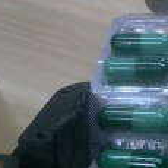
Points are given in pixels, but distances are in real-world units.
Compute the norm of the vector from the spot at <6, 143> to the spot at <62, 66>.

Approximately 8.6 cm

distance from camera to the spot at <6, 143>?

Approximately 20.5 cm

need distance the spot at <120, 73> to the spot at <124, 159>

Approximately 2.4 cm

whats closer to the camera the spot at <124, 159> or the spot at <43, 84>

The spot at <124, 159>

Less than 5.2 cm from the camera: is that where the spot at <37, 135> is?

No

